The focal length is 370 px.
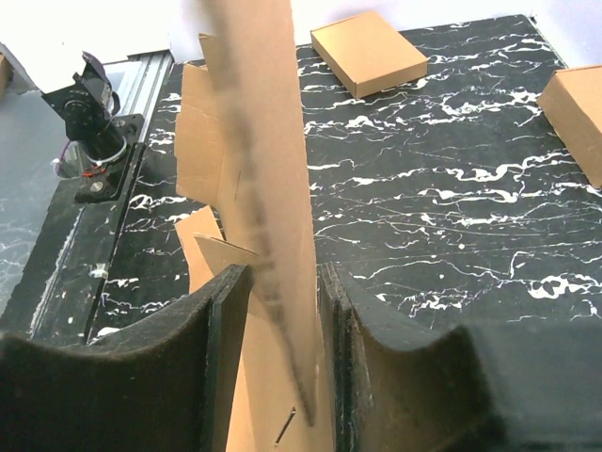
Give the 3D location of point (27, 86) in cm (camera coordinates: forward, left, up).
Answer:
(79.4, 59.5, 31.1)

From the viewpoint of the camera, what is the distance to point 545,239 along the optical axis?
42.7 cm

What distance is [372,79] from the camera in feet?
1.97

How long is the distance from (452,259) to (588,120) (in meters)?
0.26

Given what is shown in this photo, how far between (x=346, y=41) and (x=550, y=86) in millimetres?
340

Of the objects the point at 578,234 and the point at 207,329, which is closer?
the point at 207,329

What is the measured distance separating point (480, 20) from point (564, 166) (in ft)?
1.31

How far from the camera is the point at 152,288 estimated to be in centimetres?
45.6

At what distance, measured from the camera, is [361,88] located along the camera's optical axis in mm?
605

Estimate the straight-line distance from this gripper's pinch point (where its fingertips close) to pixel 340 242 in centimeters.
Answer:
31.5

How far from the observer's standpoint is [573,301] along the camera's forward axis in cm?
38.2

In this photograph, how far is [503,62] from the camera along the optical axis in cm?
62.6

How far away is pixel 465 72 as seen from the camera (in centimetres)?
62.4

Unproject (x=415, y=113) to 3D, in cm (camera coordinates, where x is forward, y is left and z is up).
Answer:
(57.9, -17.8, 18.2)

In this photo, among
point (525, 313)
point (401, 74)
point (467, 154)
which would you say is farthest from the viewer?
point (401, 74)

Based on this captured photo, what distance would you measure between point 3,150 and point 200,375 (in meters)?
0.81

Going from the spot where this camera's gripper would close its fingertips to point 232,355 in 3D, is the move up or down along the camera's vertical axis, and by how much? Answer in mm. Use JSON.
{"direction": "down", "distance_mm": 28}

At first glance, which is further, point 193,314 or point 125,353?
point 193,314

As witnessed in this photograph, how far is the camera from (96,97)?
509mm

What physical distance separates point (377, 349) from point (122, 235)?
0.51 m

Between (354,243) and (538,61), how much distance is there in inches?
18.76

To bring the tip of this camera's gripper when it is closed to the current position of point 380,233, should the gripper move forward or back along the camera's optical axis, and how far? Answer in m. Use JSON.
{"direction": "forward", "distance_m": 0.310}

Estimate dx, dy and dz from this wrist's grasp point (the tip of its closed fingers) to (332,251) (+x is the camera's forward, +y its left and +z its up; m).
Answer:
(0.304, -0.046, -0.011)

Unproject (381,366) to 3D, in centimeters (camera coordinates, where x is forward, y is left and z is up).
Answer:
(6.8, -1.5, -2.5)

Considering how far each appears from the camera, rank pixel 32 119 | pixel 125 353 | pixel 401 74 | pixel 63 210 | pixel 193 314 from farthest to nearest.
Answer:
pixel 32 119, pixel 401 74, pixel 63 210, pixel 193 314, pixel 125 353

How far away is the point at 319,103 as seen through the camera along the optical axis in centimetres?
62.5

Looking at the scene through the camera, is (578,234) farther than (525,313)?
Yes
